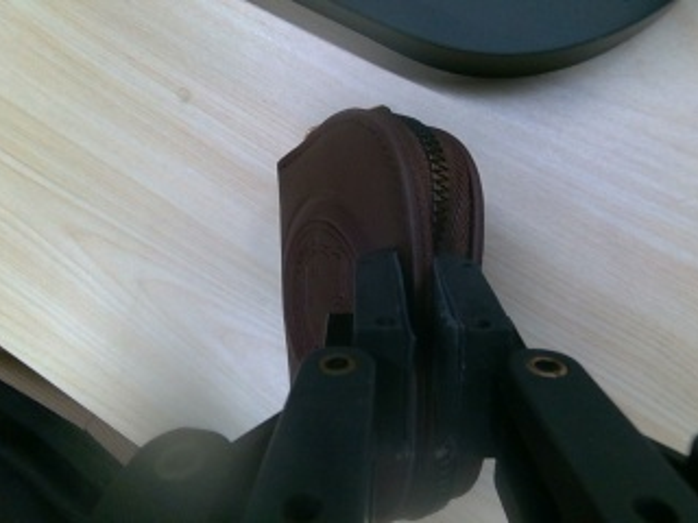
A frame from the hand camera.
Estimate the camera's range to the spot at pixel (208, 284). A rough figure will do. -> The spot at pixel (208, 284) is at a depth of 8 inches.
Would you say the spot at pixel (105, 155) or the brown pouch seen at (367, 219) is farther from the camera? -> From the camera's viewpoint, the farther of the spot at pixel (105, 155) and the brown pouch seen at (367, 219) is the spot at pixel (105, 155).
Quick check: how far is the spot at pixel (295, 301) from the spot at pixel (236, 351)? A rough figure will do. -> The straight-line distance between the spot at pixel (295, 301) and the spot at pixel (236, 351) is 2 inches.
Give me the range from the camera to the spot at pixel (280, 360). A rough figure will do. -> The z-distance from the camera to the spot at pixel (280, 360) is 8 inches.
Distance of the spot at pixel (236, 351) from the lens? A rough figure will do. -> Relative to the camera, the spot at pixel (236, 351) sits at a depth of 8 inches.
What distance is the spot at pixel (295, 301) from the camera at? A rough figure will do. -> The camera is separated from the spot at pixel (295, 301) by 7 inches.
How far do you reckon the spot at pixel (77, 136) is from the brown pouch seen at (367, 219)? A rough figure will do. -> Measured in 3D, the distance from the spot at pixel (77, 136) to the brown pouch seen at (367, 219) is 6 inches.
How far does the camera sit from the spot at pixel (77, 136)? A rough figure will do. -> Measured from the camera, the spot at pixel (77, 136) is 8 inches away.
